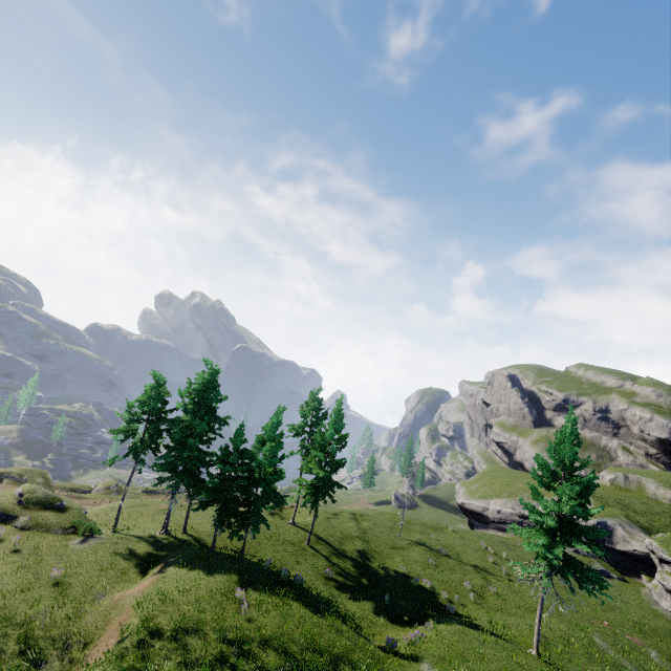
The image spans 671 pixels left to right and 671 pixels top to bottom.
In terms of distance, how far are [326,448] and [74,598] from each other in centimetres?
1950

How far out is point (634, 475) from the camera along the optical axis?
163ft

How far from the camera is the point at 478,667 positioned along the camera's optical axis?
1770 cm

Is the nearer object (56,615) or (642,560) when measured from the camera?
(56,615)

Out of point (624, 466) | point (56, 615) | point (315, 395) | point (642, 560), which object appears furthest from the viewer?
point (624, 466)

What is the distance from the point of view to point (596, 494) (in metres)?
46.2

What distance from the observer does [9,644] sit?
1453 centimetres

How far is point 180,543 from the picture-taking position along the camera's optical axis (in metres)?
24.7

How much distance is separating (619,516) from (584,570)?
3042 centimetres

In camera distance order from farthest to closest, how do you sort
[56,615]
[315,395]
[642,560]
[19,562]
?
[642,560] → [315,395] → [19,562] → [56,615]

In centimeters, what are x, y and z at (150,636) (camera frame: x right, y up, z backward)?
(-800, -1303, -1450)

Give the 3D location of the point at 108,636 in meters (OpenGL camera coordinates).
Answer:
(-10.25, -13.62, -15.16)

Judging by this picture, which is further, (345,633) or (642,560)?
(642,560)

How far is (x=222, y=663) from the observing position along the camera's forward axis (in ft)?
45.0

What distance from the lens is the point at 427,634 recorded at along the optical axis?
19.9 meters

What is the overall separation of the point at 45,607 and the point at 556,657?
2973cm

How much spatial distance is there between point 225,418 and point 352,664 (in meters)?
18.0

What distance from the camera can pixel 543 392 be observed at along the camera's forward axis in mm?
71312

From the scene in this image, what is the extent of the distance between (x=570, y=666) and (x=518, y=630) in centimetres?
317

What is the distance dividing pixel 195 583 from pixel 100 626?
4297 millimetres

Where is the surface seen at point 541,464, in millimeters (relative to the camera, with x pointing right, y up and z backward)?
(14171, -8907, -23078)

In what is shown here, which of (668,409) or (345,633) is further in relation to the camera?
(668,409)

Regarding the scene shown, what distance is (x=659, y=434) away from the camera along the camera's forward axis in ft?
181
